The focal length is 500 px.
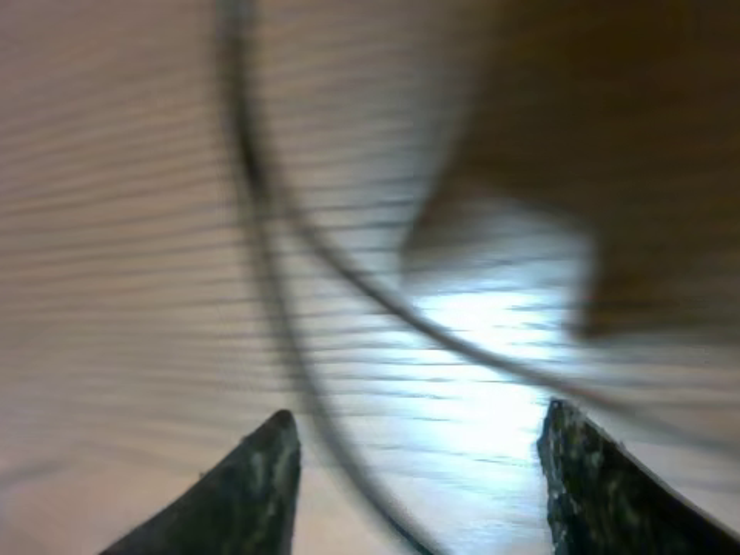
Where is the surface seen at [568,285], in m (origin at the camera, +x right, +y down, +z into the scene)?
(0.042, 0.002, 0.103)

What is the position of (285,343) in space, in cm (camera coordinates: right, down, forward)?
(-2.3, 1.8, 14.1)

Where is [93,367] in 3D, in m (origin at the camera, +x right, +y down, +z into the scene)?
(-0.096, 0.032, 0.182)

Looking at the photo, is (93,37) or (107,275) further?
(107,275)

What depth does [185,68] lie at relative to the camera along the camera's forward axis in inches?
4.68

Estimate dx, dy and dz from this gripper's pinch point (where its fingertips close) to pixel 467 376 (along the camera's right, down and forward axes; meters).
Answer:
(0.017, -0.010, 0.028)

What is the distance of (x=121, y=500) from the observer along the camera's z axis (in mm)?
213

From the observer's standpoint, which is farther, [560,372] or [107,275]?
[107,275]

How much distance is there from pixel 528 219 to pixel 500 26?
0.121 feet

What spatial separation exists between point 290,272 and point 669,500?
96 millimetres

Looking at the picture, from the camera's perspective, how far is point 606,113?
0.288ft

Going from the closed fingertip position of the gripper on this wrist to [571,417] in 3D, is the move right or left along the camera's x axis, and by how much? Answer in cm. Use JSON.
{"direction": "right", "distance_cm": 2.7}

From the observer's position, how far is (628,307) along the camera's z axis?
0.329 ft

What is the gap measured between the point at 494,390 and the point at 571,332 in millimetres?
25

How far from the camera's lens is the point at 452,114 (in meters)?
0.099

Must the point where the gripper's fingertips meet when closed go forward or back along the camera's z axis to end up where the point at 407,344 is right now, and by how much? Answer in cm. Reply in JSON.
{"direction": "forward", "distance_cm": 3.1}

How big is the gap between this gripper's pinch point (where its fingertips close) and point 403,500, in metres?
0.064

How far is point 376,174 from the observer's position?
4.35 inches

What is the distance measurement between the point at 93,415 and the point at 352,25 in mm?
171

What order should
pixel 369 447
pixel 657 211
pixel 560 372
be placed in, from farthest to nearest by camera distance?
pixel 369 447 → pixel 560 372 → pixel 657 211

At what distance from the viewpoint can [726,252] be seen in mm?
89

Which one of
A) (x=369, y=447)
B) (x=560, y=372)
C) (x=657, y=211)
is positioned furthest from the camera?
(x=369, y=447)

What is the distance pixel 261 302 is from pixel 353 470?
59mm

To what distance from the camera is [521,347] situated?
4.47 inches

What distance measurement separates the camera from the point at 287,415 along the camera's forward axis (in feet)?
0.305

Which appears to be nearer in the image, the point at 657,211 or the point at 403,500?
the point at 657,211

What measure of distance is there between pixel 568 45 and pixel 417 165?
37 millimetres
